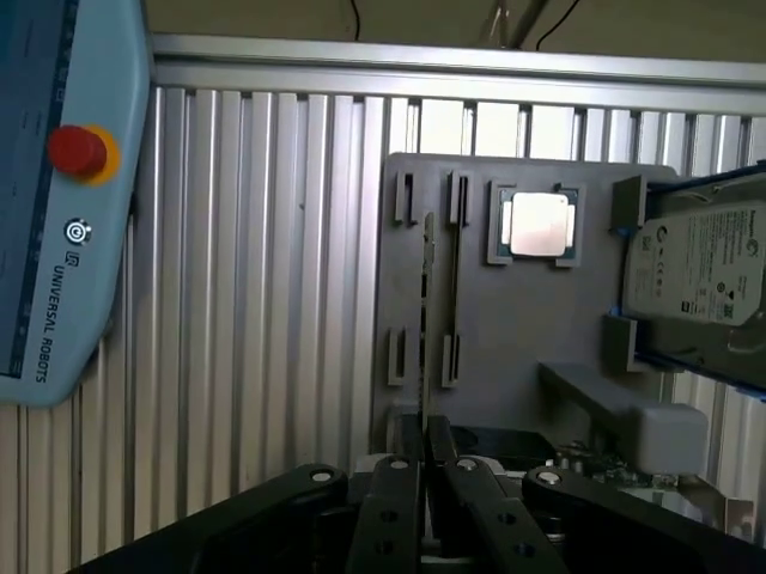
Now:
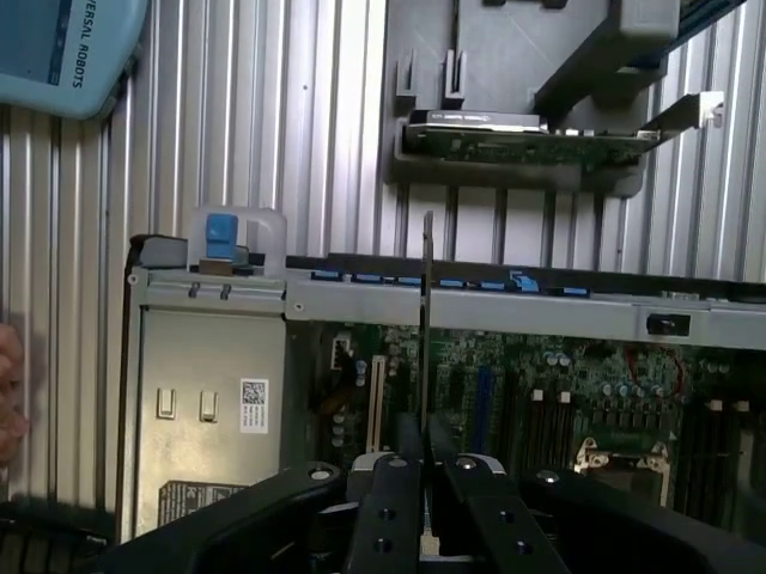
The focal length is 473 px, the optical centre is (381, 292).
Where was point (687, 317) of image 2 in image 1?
out of view
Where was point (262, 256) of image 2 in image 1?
hidden
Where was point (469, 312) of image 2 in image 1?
out of view
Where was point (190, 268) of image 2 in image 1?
out of view
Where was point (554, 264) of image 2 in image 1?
hidden
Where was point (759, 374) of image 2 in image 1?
out of view
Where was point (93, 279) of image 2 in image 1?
[66, 552]
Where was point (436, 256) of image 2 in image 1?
hidden
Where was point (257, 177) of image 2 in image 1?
[240, 447]
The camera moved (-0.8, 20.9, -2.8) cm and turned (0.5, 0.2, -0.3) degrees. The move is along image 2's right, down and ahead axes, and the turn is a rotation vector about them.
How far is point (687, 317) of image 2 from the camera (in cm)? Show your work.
Match in image 1: out of view, so can't triangulate
Depth by eye ≈ 21.1 cm
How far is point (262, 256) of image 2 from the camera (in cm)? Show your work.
Match in image 1: hidden, so can't triangulate
Depth by eye ≈ 37.2 cm
